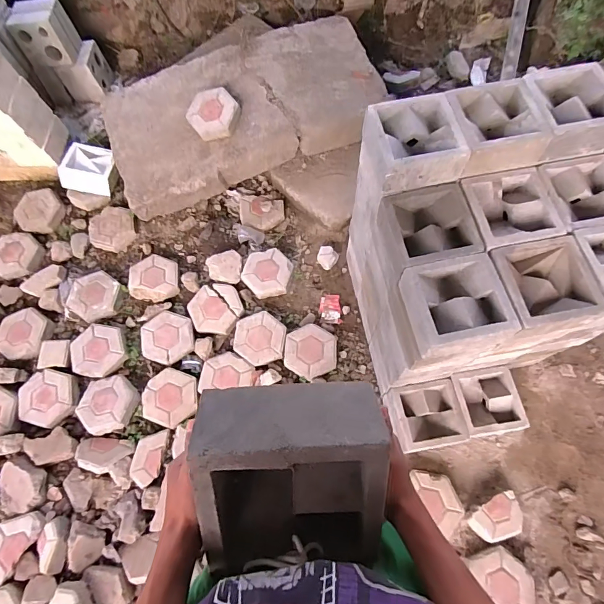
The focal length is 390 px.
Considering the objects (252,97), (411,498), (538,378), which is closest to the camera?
(411,498)

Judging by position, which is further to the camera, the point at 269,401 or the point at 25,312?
the point at 25,312

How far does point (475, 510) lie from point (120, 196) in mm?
1864

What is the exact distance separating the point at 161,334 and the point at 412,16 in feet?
6.282

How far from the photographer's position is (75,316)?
1.580 meters

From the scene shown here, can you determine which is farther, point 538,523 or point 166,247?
point 166,247

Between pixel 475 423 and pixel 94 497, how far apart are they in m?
1.269

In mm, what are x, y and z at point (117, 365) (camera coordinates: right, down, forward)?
(-705, 244, 1506)

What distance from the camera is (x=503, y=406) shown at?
4.231 feet

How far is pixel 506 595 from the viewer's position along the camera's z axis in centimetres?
117.4

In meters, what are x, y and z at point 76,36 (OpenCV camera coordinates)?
(-1.061, -1.250, 1.851)

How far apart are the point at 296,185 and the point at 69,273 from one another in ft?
3.357

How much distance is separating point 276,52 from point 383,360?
1.363m

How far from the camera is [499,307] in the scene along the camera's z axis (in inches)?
34.28

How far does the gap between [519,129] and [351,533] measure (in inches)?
37.79

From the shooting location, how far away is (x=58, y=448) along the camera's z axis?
1.383m

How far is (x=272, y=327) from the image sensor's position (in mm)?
1535

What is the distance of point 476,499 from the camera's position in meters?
1.301

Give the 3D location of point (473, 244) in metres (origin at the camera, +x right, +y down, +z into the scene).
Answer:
(0.409, -0.136, 0.940)

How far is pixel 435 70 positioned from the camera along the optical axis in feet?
6.349

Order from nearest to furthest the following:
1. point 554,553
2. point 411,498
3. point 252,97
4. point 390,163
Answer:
1. point 411,498
2. point 390,163
3. point 554,553
4. point 252,97

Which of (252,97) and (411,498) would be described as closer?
(411,498)

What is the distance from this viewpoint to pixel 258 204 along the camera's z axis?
1.741m
